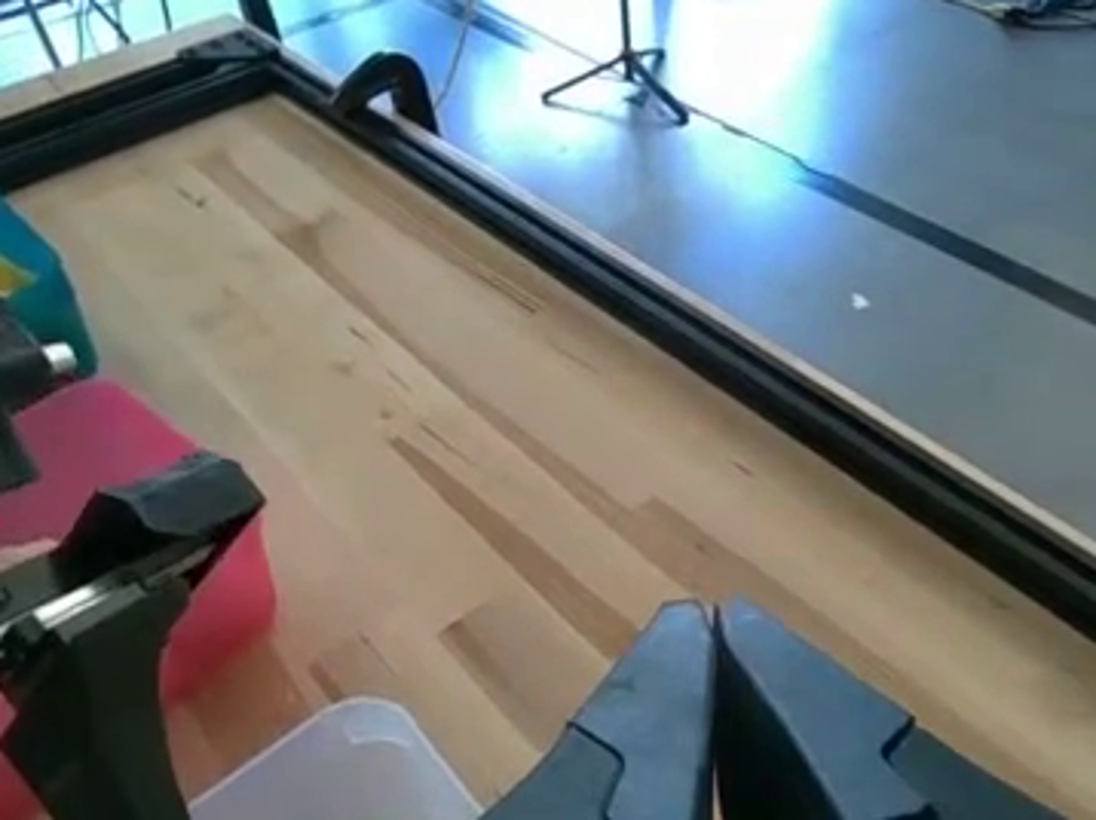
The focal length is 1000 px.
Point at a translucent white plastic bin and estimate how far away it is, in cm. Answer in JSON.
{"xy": [356, 772], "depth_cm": 30.1}
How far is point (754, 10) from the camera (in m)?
2.926
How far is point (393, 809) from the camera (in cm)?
30.0
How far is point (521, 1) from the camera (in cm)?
310.6
